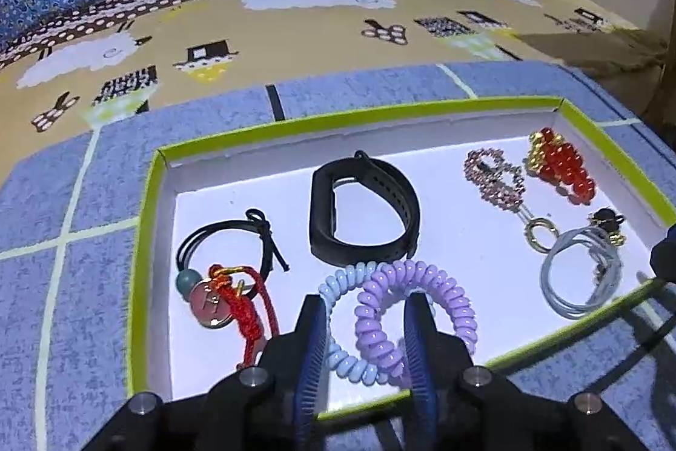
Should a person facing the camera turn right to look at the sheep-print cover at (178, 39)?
Yes.

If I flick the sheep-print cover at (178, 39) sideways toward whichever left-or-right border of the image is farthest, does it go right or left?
Right.

